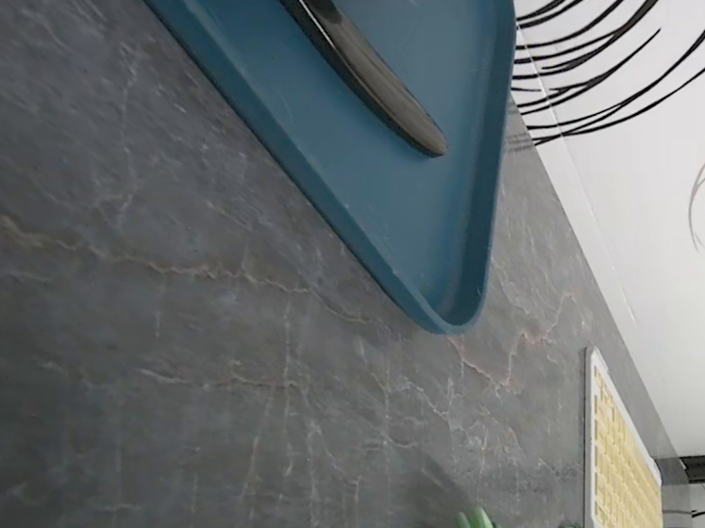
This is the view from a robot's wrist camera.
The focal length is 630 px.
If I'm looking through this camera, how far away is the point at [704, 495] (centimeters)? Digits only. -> 78.8
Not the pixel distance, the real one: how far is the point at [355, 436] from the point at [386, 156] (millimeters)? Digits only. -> 88
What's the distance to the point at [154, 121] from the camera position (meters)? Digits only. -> 0.144
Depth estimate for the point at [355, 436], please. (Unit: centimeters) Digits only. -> 18.1
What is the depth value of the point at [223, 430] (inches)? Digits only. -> 5.7
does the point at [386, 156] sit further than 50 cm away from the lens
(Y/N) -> N
